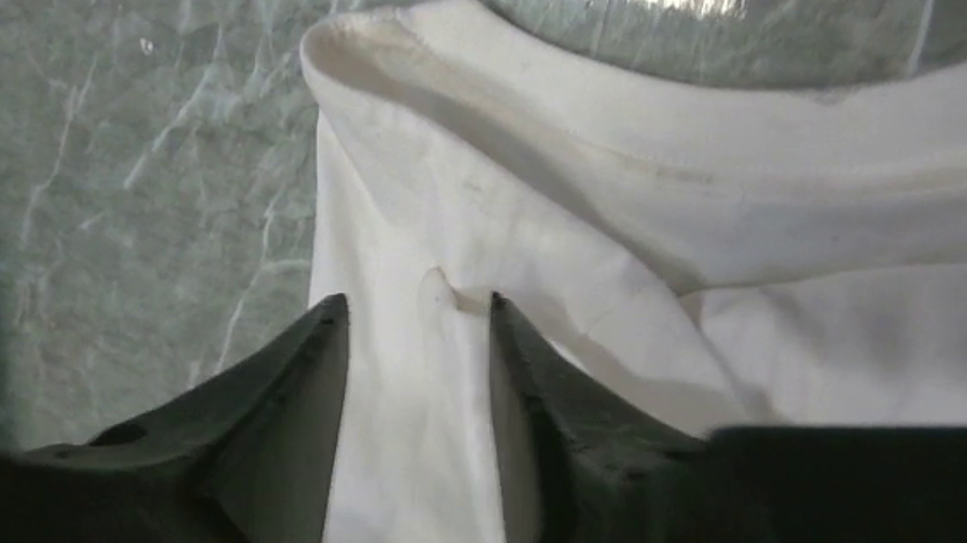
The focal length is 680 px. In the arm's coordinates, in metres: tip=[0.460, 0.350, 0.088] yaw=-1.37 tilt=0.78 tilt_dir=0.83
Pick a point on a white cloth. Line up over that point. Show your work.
White cloth: at (740, 255)
Spot straight below the gripper: (508, 255)
Gap right in the image ≈ 0.056 m
Gap up in the image ≈ 0.002 m
Image right, in the arm's axes = (cos(yaw), sin(yaw)) = (cos(-1.37), sin(-1.37)) = (0.199, -0.980)
Image up, in the arm's axes = (-sin(yaw), cos(yaw)) = (0.980, 0.199)
Move = gap right × image right + gap up × image up = 0.056 × (0.199, -0.980) + 0.002 × (0.980, 0.199) = (0.013, -0.054) m
New position = tip + move = (0.460, 0.350) + (0.013, -0.054) = (0.473, 0.296) m
Distance to move = √(0.013² + (-0.054)²) = 0.056 m
Lined up before the move (within 0.02 m)? 0.056 ≥ 0.02, so no
